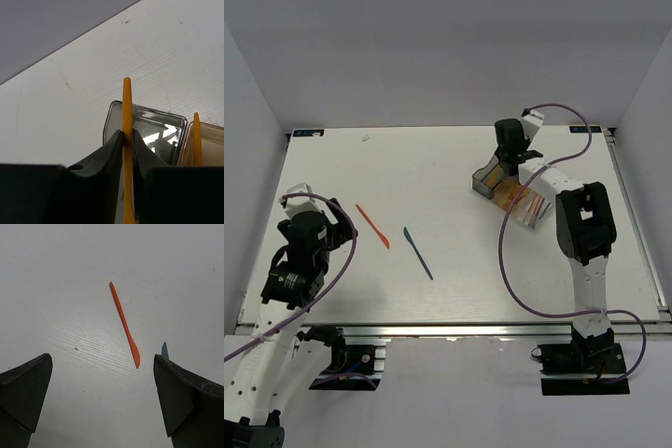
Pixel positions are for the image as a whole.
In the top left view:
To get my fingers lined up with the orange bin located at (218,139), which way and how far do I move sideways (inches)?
right: 4.2 in
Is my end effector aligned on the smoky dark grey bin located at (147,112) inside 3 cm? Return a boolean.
true
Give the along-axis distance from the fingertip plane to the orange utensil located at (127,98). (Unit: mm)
26 mm
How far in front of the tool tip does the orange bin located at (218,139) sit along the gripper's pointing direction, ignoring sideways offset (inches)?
1.3 in
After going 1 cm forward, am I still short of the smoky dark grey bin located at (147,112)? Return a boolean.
true
